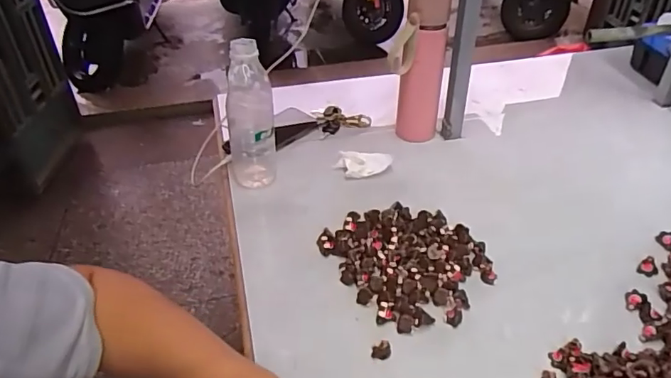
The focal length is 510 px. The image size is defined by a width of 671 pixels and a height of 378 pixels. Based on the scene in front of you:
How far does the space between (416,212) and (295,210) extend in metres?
0.169

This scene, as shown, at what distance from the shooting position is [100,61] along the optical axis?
2514 mm

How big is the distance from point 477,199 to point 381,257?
0.184 m

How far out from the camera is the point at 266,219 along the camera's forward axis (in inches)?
27.56

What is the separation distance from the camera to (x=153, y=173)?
6.659ft

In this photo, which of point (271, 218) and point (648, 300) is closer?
point (648, 300)

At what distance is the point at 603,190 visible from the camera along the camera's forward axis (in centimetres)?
72.4

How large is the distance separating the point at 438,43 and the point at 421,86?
75mm

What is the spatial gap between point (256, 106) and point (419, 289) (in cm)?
33.0

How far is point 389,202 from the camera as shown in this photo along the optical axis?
2.332 ft

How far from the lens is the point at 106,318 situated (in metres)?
0.475

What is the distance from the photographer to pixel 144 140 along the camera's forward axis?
85.51 inches

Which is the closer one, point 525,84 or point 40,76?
point 525,84

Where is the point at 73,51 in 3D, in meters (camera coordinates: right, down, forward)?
(-1.257, -0.660, 2.424)

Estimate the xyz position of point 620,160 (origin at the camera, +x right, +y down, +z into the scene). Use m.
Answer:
(0.447, -0.044, 0.792)

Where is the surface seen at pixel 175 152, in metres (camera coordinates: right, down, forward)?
(-0.673, -0.154, 2.122)

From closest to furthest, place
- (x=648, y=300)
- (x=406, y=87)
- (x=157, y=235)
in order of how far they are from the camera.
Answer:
(x=648, y=300), (x=406, y=87), (x=157, y=235)

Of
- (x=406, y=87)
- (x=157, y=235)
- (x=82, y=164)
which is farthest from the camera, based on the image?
(x=82, y=164)

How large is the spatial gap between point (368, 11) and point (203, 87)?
39.57 inches

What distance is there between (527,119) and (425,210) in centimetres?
33.9

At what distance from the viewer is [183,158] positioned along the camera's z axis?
2103 mm

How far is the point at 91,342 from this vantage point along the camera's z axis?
451 mm

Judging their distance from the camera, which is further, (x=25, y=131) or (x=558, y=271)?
(x=25, y=131)
